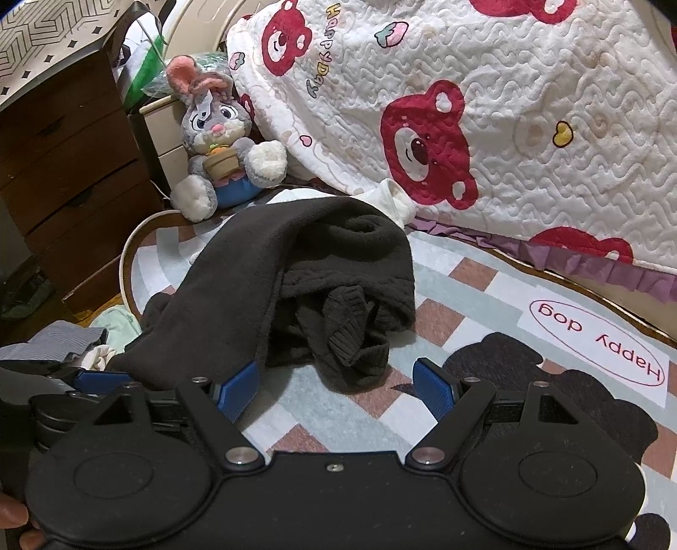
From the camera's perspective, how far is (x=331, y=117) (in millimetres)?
653

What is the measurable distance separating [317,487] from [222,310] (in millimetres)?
350

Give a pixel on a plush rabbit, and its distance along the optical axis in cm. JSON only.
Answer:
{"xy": [220, 152], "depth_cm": 68.2}

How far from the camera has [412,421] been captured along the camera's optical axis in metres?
0.341

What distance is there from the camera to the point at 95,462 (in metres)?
0.046

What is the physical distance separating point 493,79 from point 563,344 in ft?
1.328

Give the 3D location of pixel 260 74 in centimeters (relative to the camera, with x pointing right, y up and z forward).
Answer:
(-20.6, 63.0, 72.4)

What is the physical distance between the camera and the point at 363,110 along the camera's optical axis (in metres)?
0.575

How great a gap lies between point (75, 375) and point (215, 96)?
79.6 centimetres

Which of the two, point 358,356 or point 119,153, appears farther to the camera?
point 119,153

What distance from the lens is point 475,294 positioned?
0.465 metres

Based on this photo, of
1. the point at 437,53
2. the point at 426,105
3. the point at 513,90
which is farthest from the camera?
the point at 426,105

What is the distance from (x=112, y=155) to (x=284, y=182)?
19.21 inches

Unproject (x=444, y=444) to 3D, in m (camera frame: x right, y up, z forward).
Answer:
(0.024, -0.032, 0.061)

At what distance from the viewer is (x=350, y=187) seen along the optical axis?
2.357 ft

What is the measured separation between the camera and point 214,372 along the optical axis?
1.133ft

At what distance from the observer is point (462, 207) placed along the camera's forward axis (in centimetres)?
53.7

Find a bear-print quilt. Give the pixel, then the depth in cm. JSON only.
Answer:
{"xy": [487, 106], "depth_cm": 38.5}

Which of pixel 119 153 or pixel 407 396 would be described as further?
pixel 119 153
